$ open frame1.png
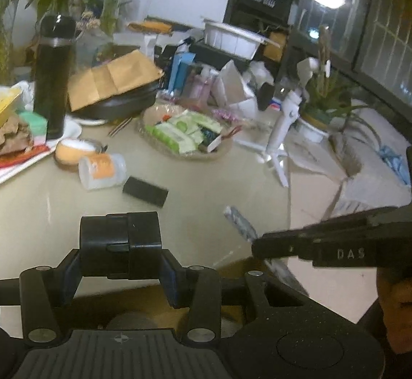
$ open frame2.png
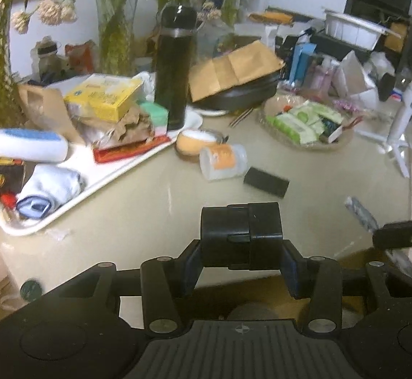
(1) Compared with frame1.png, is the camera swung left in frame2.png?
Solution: yes
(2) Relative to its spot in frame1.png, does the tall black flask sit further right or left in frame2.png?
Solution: right
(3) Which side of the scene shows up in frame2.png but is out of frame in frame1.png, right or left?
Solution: left
